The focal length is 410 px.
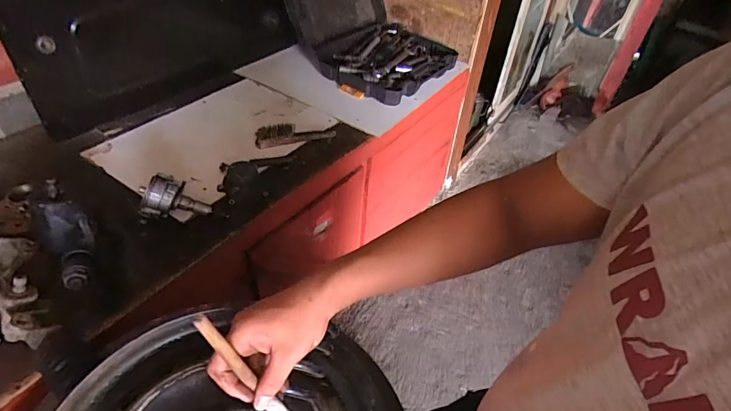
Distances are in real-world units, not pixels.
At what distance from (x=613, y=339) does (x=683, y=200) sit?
87mm

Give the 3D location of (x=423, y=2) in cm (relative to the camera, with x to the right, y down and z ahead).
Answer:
(21.4, -74.4, 150.4)

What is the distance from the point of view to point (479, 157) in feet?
7.13

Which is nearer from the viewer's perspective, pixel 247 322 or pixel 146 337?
pixel 247 322

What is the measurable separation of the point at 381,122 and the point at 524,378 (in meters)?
1.10

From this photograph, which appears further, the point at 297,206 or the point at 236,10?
the point at 236,10

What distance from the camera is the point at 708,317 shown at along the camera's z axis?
18.3 centimetres

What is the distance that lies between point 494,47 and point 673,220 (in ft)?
5.94

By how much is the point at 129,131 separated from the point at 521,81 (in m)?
2.08

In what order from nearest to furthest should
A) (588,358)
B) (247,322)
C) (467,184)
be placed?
(588,358)
(247,322)
(467,184)

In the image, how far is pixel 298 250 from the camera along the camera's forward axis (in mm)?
1089

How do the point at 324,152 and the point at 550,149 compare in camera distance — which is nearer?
the point at 324,152

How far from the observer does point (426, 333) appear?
4.802 feet

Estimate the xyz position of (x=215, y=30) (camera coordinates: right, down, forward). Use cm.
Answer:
(-48.2, -56.3, 135.8)

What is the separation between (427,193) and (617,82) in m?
1.49

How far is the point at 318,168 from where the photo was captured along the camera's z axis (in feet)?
3.46

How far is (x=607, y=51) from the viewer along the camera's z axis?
229.4cm

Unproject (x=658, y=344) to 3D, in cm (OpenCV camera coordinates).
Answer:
(15.0, 7.1, 20.3)

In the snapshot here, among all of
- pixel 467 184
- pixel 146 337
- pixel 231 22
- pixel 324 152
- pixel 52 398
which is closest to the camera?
pixel 146 337

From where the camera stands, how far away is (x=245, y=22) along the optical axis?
134.0cm

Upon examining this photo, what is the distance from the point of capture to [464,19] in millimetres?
1417

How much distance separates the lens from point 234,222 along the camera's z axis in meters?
0.90

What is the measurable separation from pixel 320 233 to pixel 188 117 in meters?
0.46
